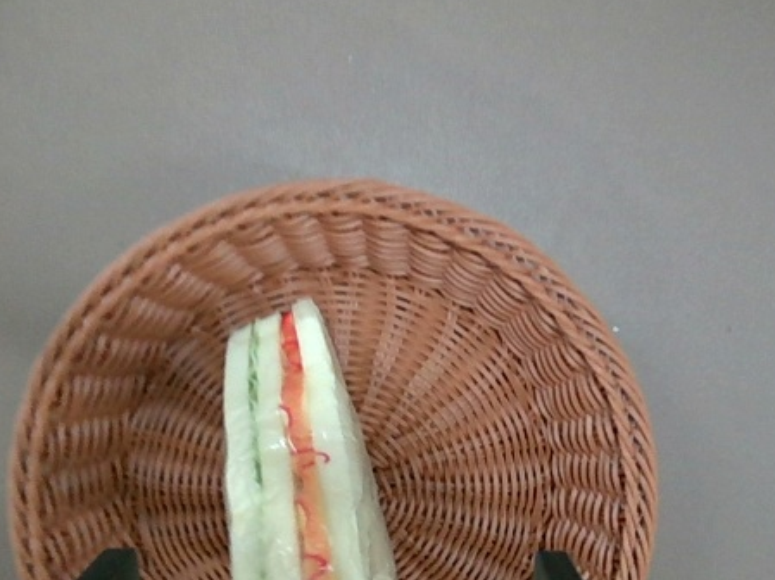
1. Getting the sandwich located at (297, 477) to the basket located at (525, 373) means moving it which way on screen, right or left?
Right.
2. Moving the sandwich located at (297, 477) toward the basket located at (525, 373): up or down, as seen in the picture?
Up.
